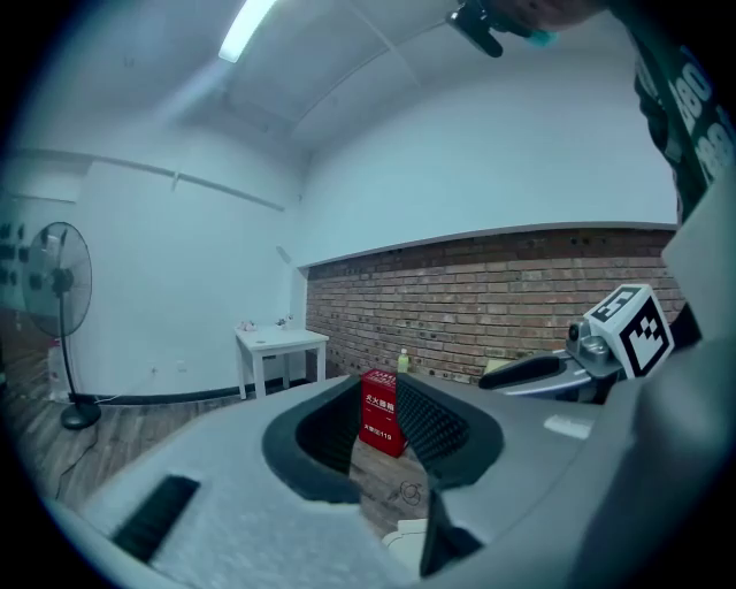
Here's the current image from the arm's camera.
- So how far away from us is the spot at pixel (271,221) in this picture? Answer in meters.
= 1.71
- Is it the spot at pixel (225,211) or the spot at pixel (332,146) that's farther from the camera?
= spot at pixel (332,146)
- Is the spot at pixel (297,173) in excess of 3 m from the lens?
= no
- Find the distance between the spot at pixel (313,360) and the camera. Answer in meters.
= 1.78
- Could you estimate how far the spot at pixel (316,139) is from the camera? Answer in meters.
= 1.75
